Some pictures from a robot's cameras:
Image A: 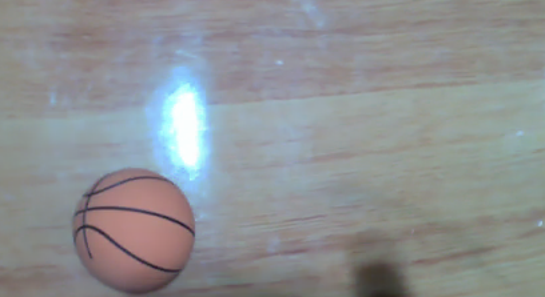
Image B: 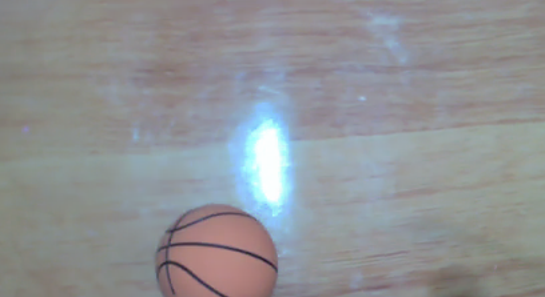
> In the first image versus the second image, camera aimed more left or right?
right
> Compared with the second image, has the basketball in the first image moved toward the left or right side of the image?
left
